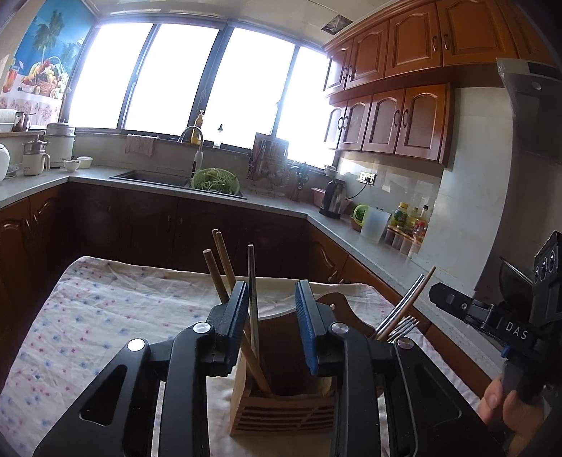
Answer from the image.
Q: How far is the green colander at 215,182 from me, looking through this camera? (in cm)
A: around 133.0 centimetres
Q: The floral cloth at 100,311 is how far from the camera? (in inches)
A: around 10.3 inches
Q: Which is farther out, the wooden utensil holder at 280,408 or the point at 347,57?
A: the point at 347,57
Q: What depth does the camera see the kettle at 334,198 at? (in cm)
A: around 136.8 centimetres
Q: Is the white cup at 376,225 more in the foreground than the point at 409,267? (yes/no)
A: no
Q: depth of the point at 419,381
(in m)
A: around 0.049 metres
